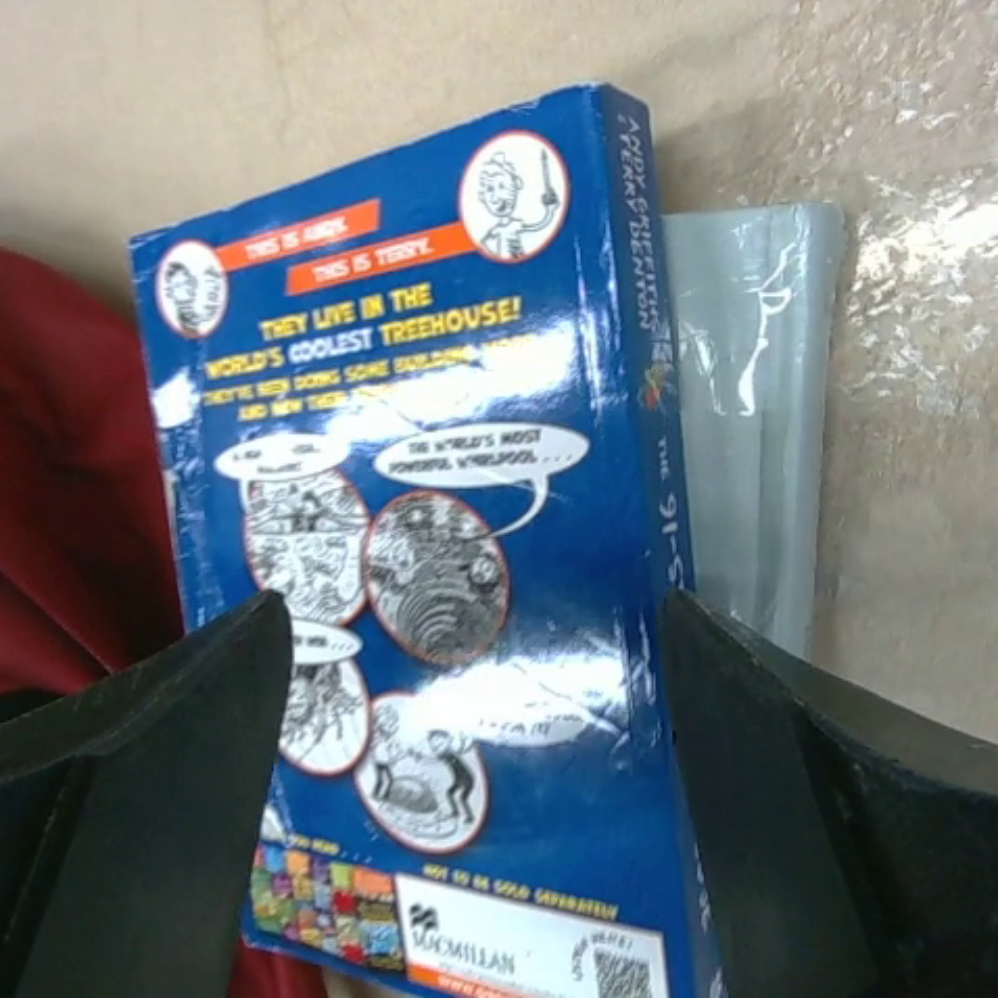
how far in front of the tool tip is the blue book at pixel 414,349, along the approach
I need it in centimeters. 5.3 cm.
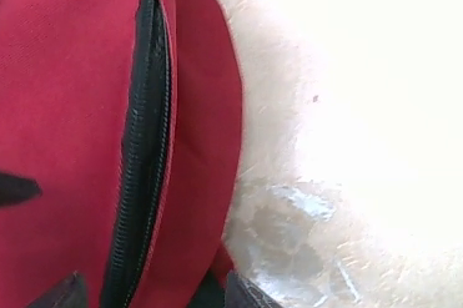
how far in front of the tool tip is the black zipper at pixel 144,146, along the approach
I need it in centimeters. 4.6 cm.
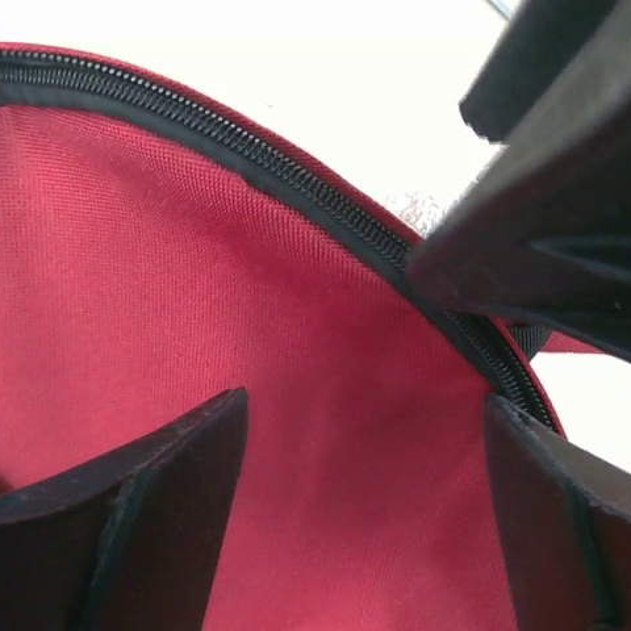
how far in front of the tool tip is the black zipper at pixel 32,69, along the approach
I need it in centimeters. 6.2 cm.
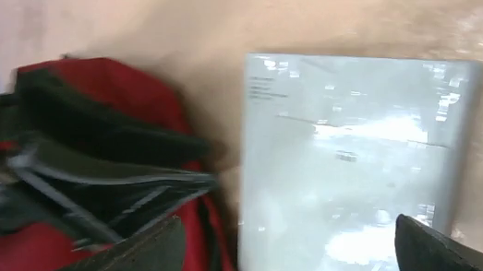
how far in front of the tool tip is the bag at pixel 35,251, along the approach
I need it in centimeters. 4.4 cm.
